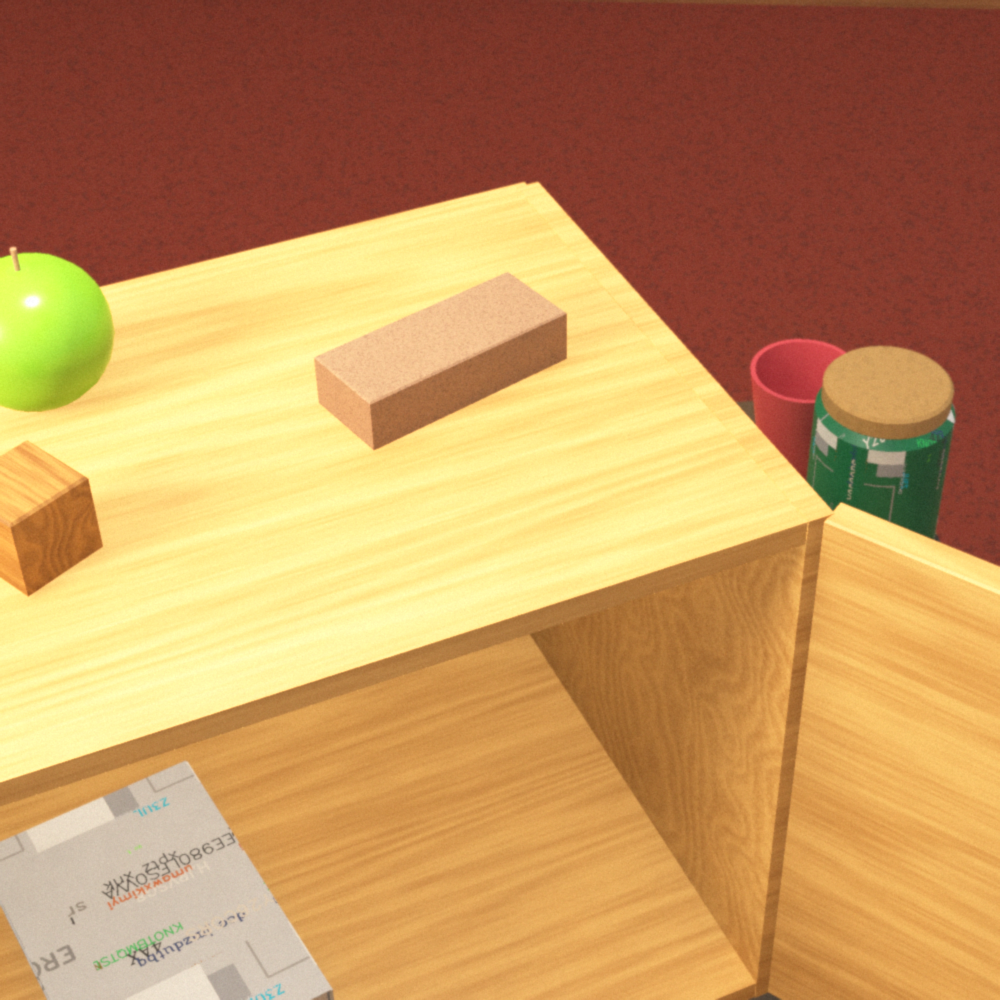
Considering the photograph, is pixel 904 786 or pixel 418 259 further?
pixel 418 259

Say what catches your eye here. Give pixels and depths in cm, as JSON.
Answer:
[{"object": "block", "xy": [43, 518], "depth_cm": 69.0}]

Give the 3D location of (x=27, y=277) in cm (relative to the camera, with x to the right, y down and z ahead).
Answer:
(-19.2, -9.1, 75.7)

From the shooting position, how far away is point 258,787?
3.366 feet

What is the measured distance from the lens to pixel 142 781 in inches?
39.92

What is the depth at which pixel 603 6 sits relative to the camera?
3.513m

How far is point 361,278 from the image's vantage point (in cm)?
86.3

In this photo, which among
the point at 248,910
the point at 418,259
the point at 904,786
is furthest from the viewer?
the point at 248,910

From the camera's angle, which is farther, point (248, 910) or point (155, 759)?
point (155, 759)

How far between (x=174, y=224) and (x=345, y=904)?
7.017 ft

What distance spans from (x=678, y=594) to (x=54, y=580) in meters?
0.302

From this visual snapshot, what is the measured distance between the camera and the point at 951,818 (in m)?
0.777

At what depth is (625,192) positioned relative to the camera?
2999 mm

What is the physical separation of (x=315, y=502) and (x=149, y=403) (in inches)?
3.99

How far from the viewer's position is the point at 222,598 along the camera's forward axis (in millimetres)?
700

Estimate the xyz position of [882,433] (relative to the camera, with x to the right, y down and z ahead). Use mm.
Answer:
(222, -39, 1078)

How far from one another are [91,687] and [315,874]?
343 mm

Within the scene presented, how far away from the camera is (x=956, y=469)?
2448 millimetres
